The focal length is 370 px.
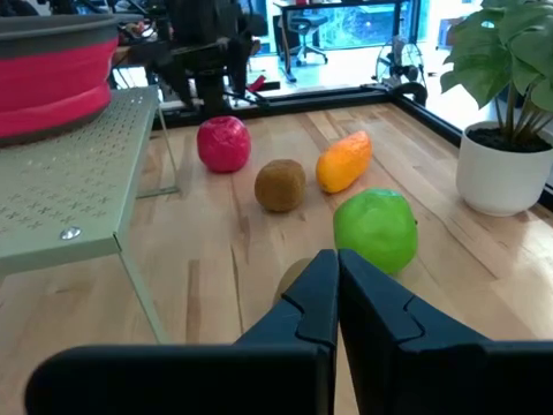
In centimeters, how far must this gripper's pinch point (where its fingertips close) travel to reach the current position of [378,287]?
3.0

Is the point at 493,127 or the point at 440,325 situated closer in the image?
the point at 440,325

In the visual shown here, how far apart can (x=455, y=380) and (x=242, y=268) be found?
33.4cm

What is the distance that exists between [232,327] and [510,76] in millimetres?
301

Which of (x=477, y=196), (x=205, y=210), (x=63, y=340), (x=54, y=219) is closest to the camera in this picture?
(x=54, y=219)

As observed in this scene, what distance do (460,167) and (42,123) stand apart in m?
0.406

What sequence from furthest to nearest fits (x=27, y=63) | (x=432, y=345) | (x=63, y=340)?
1. (x=63, y=340)
2. (x=27, y=63)
3. (x=432, y=345)

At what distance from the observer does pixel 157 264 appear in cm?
38.7

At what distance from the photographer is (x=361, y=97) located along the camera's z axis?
30.13 inches

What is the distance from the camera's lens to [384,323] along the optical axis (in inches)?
2.58

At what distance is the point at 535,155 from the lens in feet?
1.123

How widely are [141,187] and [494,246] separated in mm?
447

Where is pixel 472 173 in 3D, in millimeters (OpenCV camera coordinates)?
(214, -37, 389)

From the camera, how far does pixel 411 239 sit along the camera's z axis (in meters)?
0.309

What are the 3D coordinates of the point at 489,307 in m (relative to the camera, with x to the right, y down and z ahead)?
(0.177, 0.083, 0.296)

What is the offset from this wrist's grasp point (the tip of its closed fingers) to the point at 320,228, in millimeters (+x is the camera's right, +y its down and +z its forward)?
(30, 6, 305)

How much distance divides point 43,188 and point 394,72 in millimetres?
3530

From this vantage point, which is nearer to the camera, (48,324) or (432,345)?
(432,345)

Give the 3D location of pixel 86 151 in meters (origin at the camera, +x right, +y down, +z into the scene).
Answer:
(-0.141, -0.042, 0.292)

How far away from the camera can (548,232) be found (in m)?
0.368

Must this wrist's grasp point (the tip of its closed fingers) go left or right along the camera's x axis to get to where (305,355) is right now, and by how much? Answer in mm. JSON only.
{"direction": "left", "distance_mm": 17}

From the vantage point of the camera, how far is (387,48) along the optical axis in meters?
3.444

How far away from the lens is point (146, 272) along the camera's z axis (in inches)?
14.89

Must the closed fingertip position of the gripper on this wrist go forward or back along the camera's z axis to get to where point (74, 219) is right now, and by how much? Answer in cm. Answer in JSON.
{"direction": "forward", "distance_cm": 10.2}

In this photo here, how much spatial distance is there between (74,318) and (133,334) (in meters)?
0.060

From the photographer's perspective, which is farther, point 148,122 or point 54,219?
point 148,122

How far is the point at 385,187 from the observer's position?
0.477 metres
